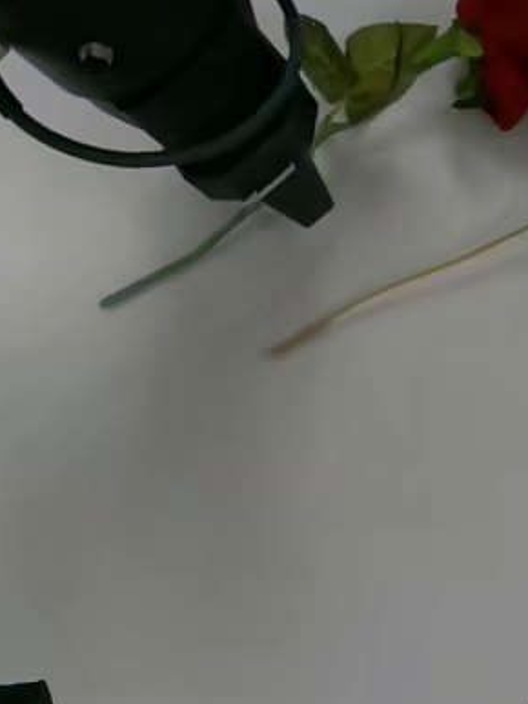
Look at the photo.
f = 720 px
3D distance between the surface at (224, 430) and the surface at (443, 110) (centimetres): 21.1
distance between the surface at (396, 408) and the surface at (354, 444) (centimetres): 2.8
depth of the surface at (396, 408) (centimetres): 35.9
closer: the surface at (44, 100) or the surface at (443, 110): surface at (443, 110)
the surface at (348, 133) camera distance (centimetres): 40.3
